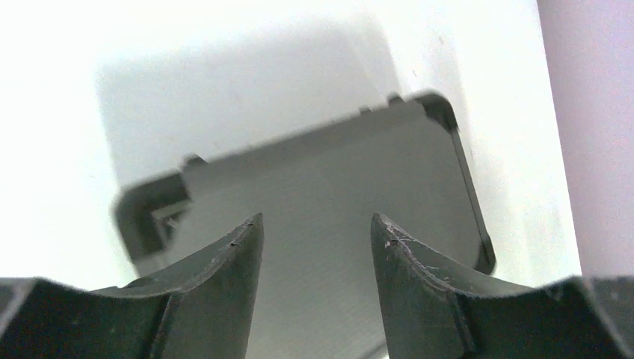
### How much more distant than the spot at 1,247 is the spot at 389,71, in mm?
174 mm

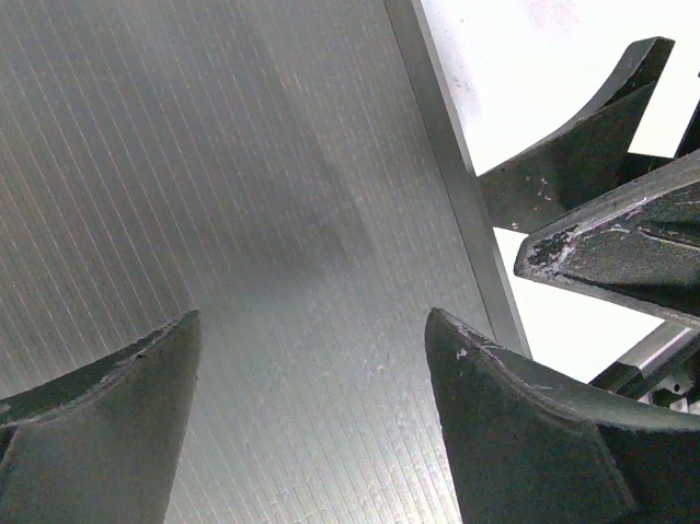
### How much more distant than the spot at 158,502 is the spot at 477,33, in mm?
188 mm

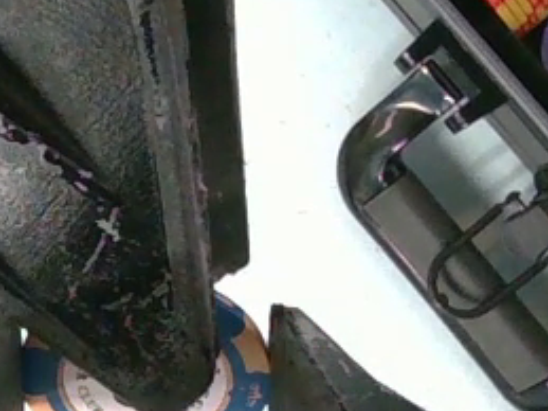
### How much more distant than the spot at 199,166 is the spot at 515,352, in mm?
223 mm

